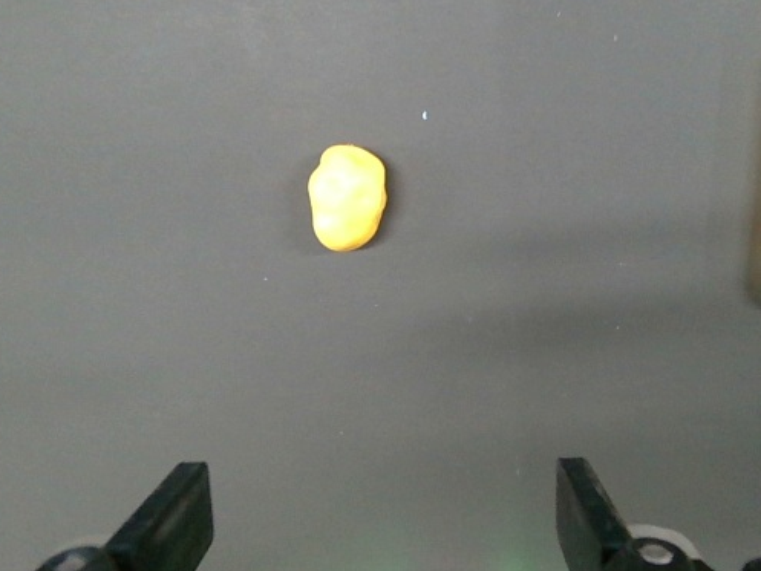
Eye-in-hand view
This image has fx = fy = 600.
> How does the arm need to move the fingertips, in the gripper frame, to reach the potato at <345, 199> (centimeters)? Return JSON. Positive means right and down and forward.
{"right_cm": -5.6, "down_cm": -9.5, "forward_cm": 35.0}
